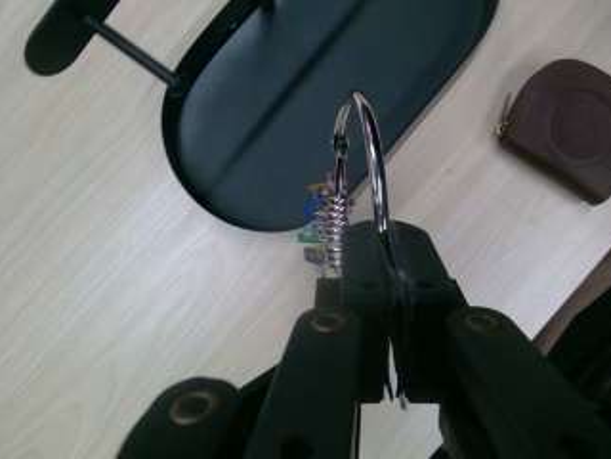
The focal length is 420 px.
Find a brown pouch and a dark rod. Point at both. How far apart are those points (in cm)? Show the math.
Brown pouch: at (573, 127), depth ~ 31.6 cm
Dark rod: at (107, 33), depth ~ 14.3 cm
Offset in the image plane ~ 25.9 cm
Depth offset = 31.6 - 14.3 = 17.3 cm
Distance = sqrt(offset in the image plane**2 + depth offset**2) = sqrt(25.9**2 + 17.3**2) = 31.1 cm
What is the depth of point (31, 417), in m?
0.32
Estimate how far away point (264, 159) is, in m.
0.32
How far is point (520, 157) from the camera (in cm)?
33.4
